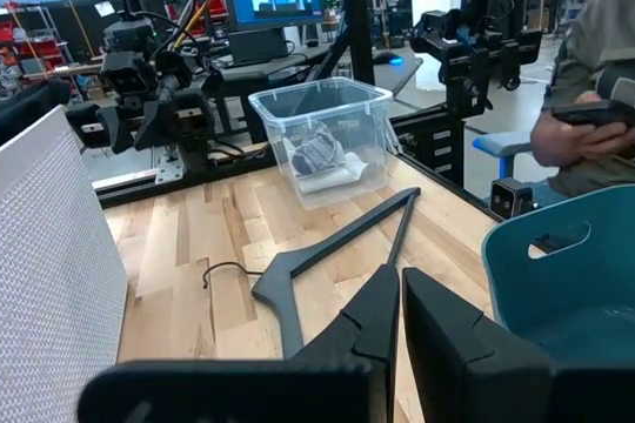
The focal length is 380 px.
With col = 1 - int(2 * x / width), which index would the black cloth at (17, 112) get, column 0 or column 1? column 1
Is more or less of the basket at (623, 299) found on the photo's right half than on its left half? more
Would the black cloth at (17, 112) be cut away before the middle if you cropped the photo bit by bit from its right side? no
